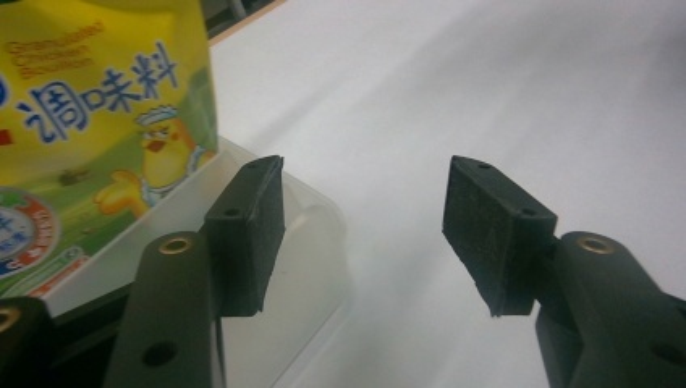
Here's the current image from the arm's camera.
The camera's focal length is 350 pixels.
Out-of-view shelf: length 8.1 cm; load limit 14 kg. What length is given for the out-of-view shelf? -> 8.1 cm
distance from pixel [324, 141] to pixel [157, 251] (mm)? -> approx. 211 mm
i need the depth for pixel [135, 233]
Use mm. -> approx. 171 mm
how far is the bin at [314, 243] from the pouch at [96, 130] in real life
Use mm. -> approx. 123 mm
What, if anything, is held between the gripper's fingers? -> The gripper isn't holding anything between its fingers.
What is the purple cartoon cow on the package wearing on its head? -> It's a yellow cartoon chicken, wearing a white hat.
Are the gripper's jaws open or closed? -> The gripper's jaws are open.
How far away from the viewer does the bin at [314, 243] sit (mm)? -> approx. 213 mm
